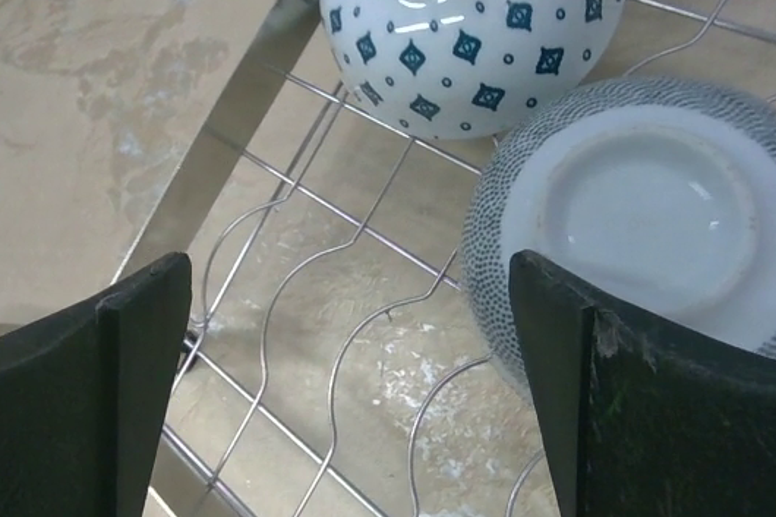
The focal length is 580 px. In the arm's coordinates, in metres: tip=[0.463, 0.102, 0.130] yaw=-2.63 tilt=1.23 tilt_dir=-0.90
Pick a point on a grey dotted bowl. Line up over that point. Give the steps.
Grey dotted bowl: at (652, 224)
Spot straight below the gripper: (465, 310)
Offset right in the image ≈ 0.072 m
Offset up in the image ≈ 0.006 m
Image right, in the arm's axes = (cos(yaw), sin(yaw)) = (cos(-2.63), sin(-2.63)) = (-0.872, -0.490)
Image up, in the arm's axes = (-sin(yaw), cos(yaw)) = (0.490, -0.872)
Move = offset right × image right + offset up × image up = 0.072 × (-0.872, -0.490) + 0.006 × (0.490, -0.872) = (-0.060, -0.041) m
New position = tip + move = (0.463, 0.102) + (-0.060, -0.041) = (0.403, 0.061) m
Length of the move = √((-0.060)² + (-0.041)²) = 0.073 m
Lined up already (within 0.02 m)? 0.073 ≥ 0.02, so no
